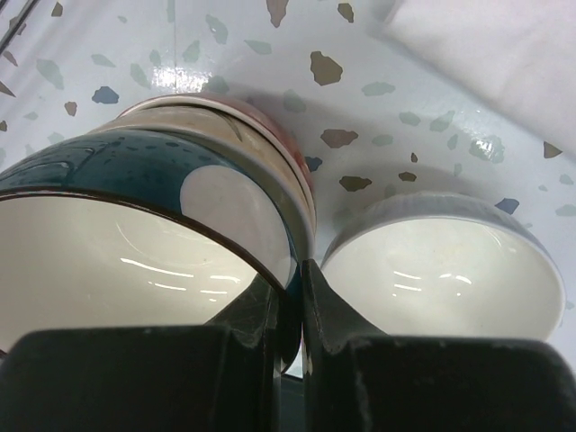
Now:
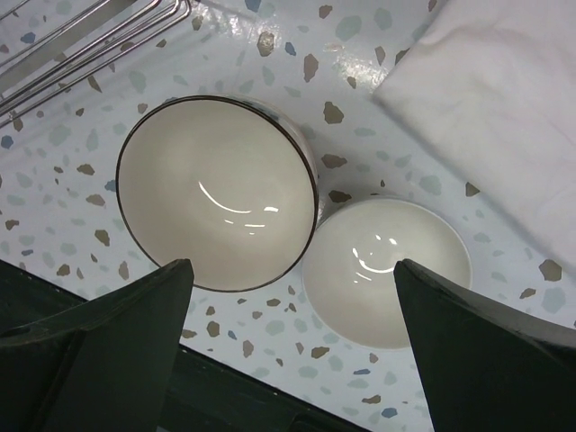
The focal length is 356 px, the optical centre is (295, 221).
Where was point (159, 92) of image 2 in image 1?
[83, 83]
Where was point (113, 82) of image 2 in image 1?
[22, 79]
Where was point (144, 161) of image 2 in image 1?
[43, 250]
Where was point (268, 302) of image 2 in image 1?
hidden
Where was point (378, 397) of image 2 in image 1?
hidden
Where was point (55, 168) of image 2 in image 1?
hidden
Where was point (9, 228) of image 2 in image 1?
out of view
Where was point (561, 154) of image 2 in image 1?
out of view
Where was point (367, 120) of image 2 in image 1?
[379, 69]
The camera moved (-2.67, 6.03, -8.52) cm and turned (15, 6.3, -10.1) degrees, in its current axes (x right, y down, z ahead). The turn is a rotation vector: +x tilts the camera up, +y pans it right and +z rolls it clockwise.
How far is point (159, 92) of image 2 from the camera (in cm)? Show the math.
Same point in image 1: (83, 83)
Lens distortion: small
Corrected for the turn = (83, 83) rotated by (-15, -6.3, 10.1) degrees = (66, 139)
Parallax in x = 66 - 159 = -93 px
Pixels from centre = 66 - 295 = -229 px
Depth = (focal length * move right - pixels from centre * move ahead) / parallax = (356 * (-2.67) - (-229) * (-8.52)) / (-93) = (-950.52 - 1951.08) / (-93) = -2901.6 / (-93) = 31.2 cm
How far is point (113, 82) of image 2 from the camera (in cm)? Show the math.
Same point in image 1: (22, 79)
Lens distortion: small
Corrected for the turn = (22, 79) rotated by (-15, -6.3, 10.1) degrees = (4, 123)
Parallax in x = 4 - 113 = -109 px
Pixels from centre = 4 - 295 = -291 px
Depth = (focal length * move right - pixels from centre * move ahead) / parallax = (356 * (-2.67) - (-291) * (-8.52)) / (-109) = (-950.52 - 2479.32) / (-109) = -3429.84 / (-109) = 31.5 cm
